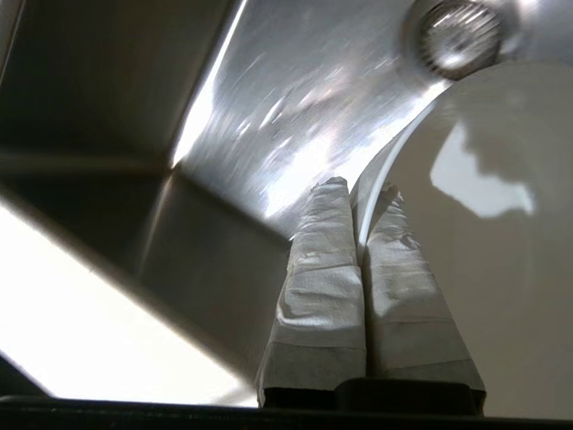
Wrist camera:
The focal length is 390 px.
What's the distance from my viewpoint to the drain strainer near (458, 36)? Approx. 36.4 centimeters
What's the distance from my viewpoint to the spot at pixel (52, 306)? Approx. 27.2 centimeters
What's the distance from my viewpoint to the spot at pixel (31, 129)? Approx. 33.4 centimeters
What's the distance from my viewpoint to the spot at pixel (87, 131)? Approx. 38.2 centimeters
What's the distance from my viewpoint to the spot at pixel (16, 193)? Approx. 29.7 centimeters
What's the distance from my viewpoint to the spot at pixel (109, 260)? Approx. 27.2 centimeters
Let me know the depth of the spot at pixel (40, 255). Approx. 27.1 centimeters
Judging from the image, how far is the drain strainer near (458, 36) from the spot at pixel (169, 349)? Approx. 37.4 centimeters
